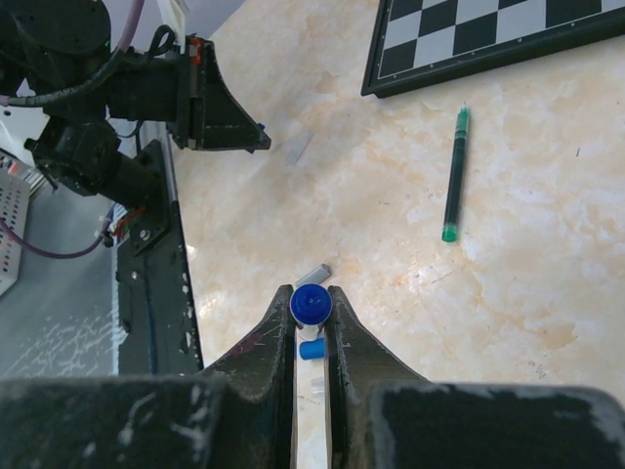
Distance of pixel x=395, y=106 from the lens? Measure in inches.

16 in

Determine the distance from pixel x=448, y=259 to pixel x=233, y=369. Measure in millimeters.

254 mm

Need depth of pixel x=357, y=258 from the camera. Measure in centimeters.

35 cm

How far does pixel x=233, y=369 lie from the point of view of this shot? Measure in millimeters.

77 mm

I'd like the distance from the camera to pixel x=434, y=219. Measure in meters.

0.32 m

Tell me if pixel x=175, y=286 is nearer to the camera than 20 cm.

no

